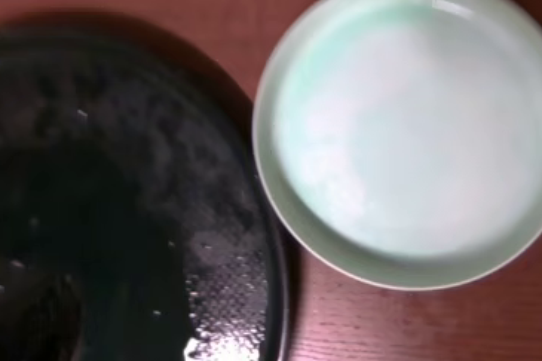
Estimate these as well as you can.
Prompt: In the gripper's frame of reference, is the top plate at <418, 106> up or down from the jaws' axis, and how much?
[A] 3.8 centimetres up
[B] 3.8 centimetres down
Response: [B]

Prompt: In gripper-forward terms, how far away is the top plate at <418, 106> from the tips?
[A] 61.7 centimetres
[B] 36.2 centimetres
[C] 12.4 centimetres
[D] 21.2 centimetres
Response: [D]

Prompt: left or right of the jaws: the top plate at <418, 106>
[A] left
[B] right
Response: [B]

